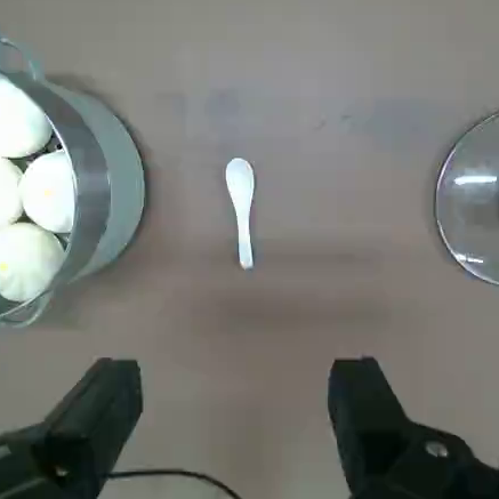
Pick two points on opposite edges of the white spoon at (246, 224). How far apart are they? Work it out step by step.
Actual size ≈ 14.5 cm
Opposite edges: (237, 157), (252, 265)
Size in pixels = √((252 − 237)² + (265 − 157)²) = 109 px
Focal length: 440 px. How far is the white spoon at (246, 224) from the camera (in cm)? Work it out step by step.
Depth = focal length × actual size / size in pixels = 440 × 14.5 / 109 = 58.5 cm
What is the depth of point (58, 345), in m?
0.63
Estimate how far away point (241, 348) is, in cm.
62.3
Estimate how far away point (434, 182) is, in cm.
58.0
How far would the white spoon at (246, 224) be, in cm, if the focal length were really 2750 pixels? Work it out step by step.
Depth = focal length × actual size / size in pixels = 2750 × 14.5 / 109 = 365.8 cm
